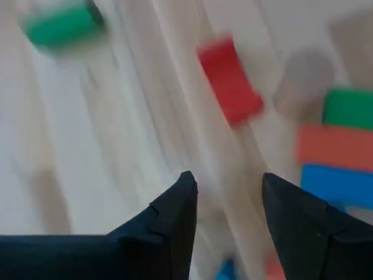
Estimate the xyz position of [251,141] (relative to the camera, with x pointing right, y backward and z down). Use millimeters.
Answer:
(54, -205, 1)

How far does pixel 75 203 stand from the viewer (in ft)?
0.763

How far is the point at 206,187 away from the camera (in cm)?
20.8

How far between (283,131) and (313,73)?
65mm

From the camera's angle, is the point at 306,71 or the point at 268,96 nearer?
the point at 306,71

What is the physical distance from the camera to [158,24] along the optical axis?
0.240 m

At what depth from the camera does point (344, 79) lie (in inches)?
7.67

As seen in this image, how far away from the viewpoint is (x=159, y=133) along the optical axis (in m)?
0.224

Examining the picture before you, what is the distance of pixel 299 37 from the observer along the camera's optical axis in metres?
0.208

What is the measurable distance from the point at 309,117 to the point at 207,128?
0.277ft

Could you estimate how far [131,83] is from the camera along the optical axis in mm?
237

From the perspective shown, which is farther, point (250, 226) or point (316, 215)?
point (250, 226)

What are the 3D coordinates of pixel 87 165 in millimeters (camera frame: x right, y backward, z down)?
(-89, -235, 23)

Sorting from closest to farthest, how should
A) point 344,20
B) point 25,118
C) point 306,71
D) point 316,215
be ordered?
point 316,215 < point 306,71 < point 344,20 < point 25,118

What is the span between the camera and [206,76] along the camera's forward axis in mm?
204

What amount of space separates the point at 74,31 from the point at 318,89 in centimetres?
20.9

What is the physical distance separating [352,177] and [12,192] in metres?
0.295
